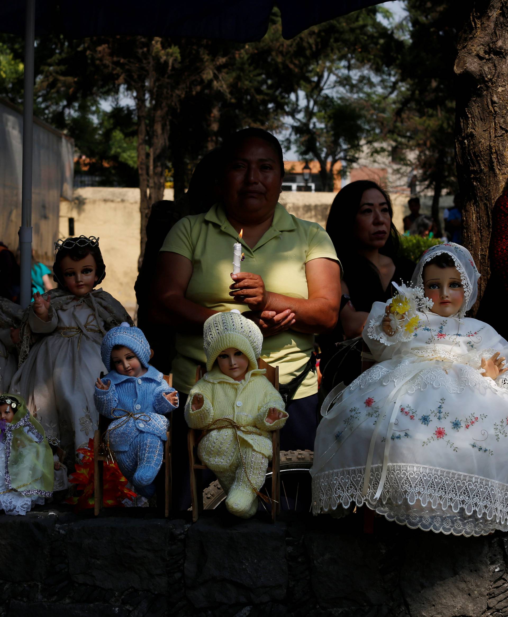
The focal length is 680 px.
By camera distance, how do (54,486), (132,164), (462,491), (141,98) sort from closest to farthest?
(462,491)
(54,486)
(141,98)
(132,164)

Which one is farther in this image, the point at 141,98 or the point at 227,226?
the point at 141,98

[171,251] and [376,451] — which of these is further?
[171,251]

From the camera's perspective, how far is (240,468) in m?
2.65

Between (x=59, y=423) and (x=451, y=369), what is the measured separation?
2048mm

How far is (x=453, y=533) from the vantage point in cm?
241

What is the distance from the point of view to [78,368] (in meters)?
3.57

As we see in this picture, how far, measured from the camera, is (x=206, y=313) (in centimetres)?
317

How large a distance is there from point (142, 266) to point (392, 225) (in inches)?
60.2

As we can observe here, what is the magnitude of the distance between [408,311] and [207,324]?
818 millimetres

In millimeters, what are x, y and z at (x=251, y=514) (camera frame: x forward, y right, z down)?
(2756, -10, 832)

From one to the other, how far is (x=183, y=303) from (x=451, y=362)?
1.24 meters

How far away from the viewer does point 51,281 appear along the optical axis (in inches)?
421

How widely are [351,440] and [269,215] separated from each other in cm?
133

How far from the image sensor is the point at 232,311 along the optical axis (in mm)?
2797

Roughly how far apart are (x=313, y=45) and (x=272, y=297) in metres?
12.2

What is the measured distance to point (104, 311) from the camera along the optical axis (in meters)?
3.72

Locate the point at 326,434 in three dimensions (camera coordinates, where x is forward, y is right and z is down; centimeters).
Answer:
(270, 29, 50)

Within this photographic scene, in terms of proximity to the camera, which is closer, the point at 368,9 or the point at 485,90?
the point at 485,90

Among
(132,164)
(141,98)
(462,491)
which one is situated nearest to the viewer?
(462,491)

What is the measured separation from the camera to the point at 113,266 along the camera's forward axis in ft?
52.2

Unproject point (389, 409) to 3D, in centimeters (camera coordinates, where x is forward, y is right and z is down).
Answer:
(255, 51, 38)

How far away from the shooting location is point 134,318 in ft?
42.1
